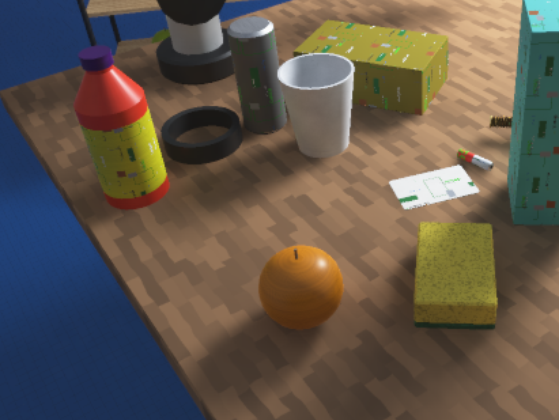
- Straight-line distance, the bottle at <119, 132> to the card at <433, 186>?
- 12.9 inches
- Find the distance between the box at <556, 106> and point <253, 63>.
- 14.1 inches
- I'd like the distance from the camera to point <192, 56>.
- 39.2 inches
